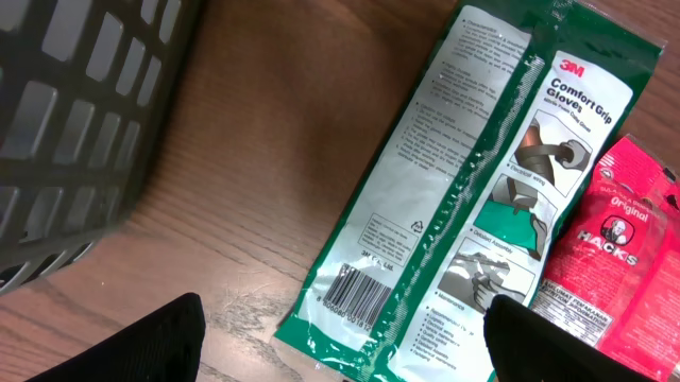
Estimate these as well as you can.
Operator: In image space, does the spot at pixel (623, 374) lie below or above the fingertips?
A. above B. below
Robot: B. below
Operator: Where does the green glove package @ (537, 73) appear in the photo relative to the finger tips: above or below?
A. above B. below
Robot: A. above
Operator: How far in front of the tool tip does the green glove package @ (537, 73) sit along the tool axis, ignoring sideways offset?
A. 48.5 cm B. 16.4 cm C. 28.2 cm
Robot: B. 16.4 cm
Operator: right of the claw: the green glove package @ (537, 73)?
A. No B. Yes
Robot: B. Yes
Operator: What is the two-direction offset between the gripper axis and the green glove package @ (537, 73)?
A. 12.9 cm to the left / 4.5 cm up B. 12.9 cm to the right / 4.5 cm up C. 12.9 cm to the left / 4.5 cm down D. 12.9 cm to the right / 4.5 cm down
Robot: B. 12.9 cm to the right / 4.5 cm up
